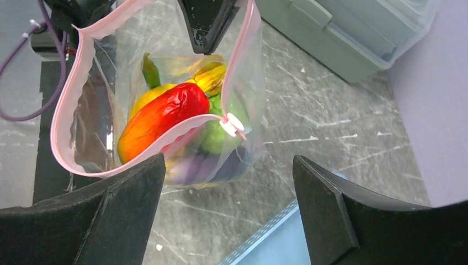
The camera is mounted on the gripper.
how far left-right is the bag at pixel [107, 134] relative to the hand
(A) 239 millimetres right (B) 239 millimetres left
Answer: B
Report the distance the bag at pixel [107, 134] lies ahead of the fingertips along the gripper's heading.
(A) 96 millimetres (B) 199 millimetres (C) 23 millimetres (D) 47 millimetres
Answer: B
